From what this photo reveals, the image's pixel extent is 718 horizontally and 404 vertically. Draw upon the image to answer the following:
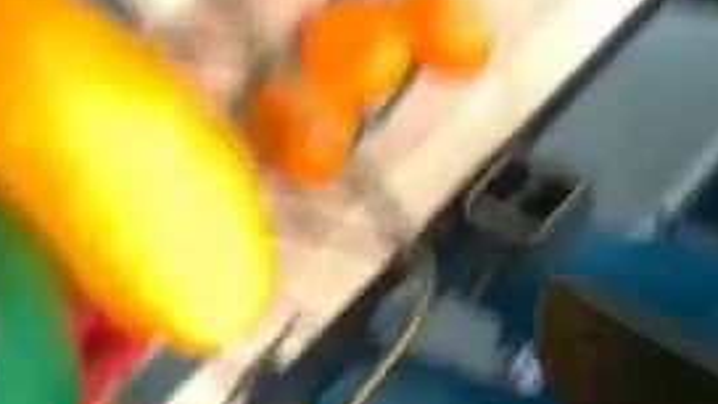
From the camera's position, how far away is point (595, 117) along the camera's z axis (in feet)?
7.022

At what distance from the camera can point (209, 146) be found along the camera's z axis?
198 mm

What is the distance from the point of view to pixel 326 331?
435 mm

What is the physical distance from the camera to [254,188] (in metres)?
0.214

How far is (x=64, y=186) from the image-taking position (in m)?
0.182

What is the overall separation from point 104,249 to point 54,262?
12 millimetres

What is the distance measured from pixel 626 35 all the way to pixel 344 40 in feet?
0.817

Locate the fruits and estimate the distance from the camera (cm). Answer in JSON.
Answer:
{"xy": [98, 143], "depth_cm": 18.0}

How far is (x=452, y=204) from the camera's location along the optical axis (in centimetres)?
46.5

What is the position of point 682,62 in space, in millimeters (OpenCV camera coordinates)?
(788, -354, 2329)

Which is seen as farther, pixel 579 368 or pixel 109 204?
pixel 109 204

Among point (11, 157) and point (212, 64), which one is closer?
point (11, 157)

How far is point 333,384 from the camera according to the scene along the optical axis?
0.447 m

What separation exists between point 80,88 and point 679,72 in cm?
234.2

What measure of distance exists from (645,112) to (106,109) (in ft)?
7.395

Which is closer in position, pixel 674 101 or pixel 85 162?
pixel 85 162

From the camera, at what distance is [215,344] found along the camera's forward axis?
218 millimetres

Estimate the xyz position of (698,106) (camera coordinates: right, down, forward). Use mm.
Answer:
(872, -255, 2468)
